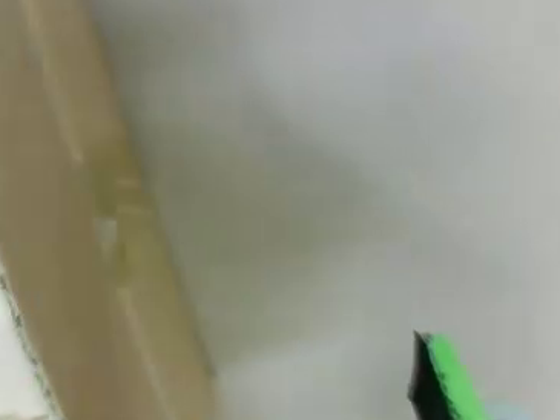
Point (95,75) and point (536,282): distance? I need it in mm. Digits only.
279
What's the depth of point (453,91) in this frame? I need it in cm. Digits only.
30.0
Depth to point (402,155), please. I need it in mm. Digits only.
305
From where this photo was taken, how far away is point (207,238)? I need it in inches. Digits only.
12.1
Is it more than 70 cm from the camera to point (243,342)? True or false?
False
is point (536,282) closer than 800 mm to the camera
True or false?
True
